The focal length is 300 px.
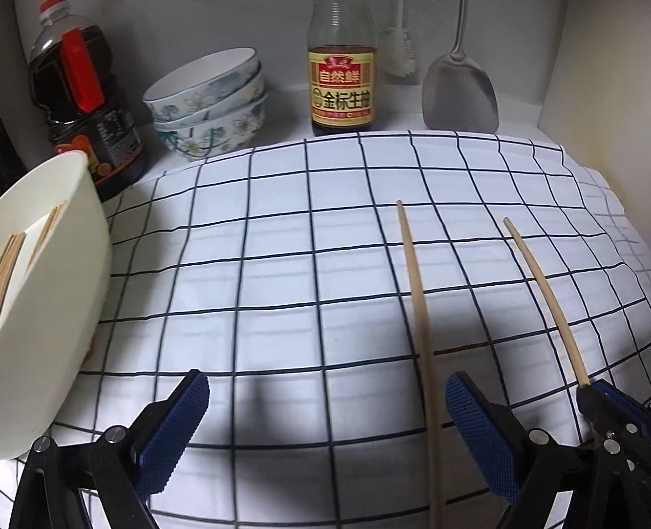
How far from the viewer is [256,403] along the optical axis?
0.13 metres

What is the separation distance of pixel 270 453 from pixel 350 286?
102 millimetres

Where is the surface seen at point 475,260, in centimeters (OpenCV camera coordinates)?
(10.1, -0.4, 18.4)

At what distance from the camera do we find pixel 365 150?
0.794 ft

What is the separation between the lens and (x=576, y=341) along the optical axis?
13.9 centimetres

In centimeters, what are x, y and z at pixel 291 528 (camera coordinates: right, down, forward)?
(-1.6, 11.5, 9.3)

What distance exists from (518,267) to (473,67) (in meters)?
0.23

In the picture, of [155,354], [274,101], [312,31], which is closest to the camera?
[155,354]

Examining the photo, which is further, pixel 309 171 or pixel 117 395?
pixel 309 171

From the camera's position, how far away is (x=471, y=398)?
0.08 meters

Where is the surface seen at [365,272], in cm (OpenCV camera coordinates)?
(2.4, 0.5, 18.1)

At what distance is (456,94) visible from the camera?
248 millimetres

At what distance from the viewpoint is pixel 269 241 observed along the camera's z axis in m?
0.20

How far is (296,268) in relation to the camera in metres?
0.19

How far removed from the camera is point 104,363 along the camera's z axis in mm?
146

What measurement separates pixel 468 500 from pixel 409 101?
395 millimetres

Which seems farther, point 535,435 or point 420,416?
point 420,416

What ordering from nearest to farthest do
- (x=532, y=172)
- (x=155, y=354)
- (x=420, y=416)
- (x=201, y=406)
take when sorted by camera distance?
(x=201, y=406) → (x=420, y=416) → (x=155, y=354) → (x=532, y=172)

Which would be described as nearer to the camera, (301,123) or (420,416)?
(420,416)

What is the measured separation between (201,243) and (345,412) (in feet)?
0.49

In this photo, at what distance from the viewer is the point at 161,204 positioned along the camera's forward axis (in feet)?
0.76

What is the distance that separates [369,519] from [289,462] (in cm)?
4.6

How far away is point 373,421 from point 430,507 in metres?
0.05
